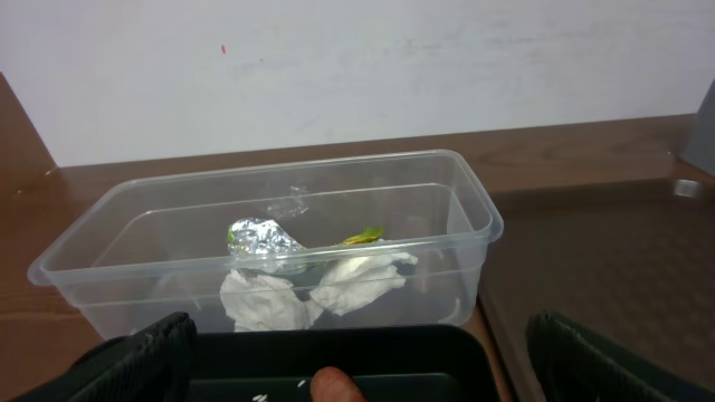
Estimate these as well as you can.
the point at (x=235, y=63) observed depth ... 55.2 cm.
farther target (the point at (x=591, y=47), the point at (x=236, y=189)) ... The point at (x=591, y=47).
straight-line distance the point at (x=235, y=63) to the point at (x=75, y=257) ... 38.3 cm.
